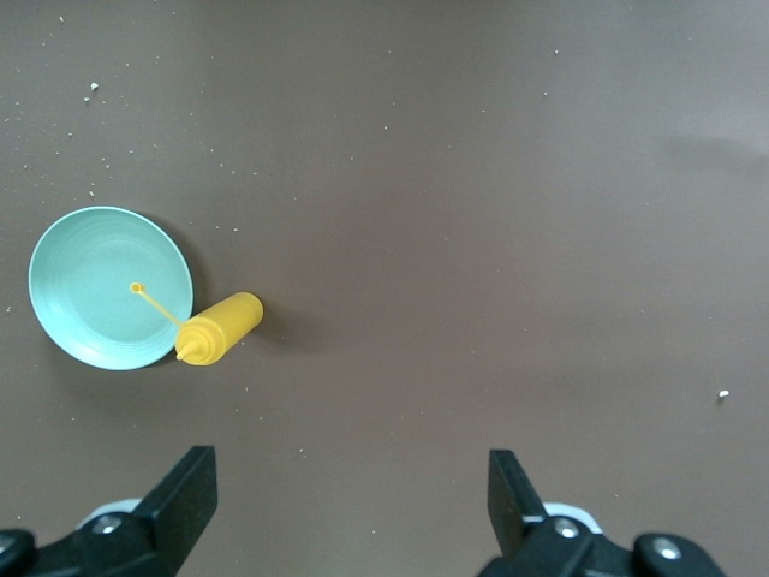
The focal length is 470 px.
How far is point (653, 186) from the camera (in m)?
0.541
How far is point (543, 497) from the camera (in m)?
0.611
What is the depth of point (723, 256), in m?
0.553
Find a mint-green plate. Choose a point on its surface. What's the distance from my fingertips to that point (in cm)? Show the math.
Where the fingertips would meet: pixel (357, 460), depth ≈ 16.4 cm
Mint-green plate: pixel (100, 249), depth ≈ 56.1 cm
Ahead = object depth - fingertip depth = 56.1 - 16.4 = 39.7 cm
Right of the fingertips ≈ -33.9 cm
Down from the fingertips ≈ -11.0 cm
Total distance = √(ahead² + right² + down²) = √(39.7² + (-33.9)² + (-11.0)²) = 53.4 cm
